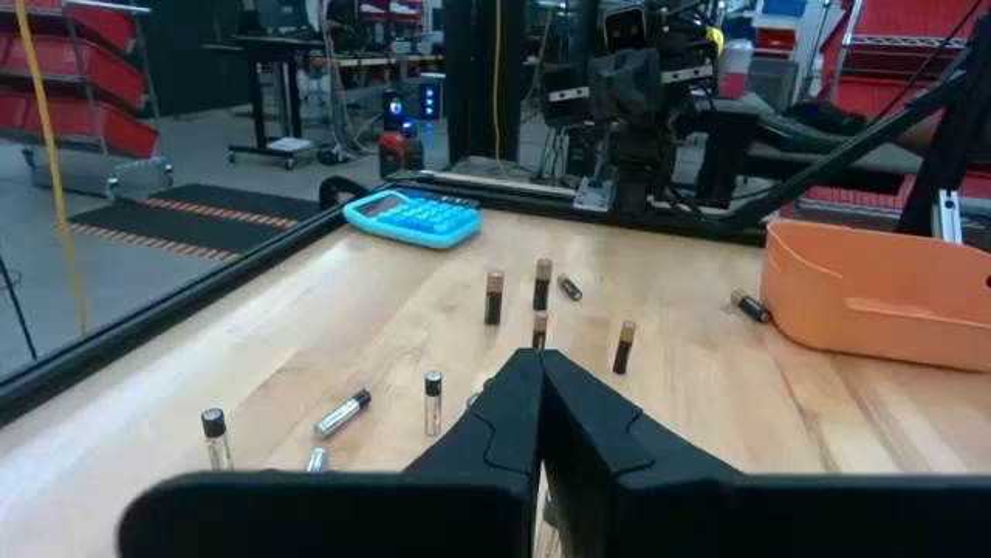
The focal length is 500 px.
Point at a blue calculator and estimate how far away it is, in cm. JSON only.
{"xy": [431, 222], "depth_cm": 60.7}
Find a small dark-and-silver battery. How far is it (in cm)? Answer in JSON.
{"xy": [431, 378], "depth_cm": 29.9}
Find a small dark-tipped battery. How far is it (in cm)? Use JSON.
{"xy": [627, 334], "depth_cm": 37.9}
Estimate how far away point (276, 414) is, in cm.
32.4
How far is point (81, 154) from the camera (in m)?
3.342
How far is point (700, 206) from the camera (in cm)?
77.9
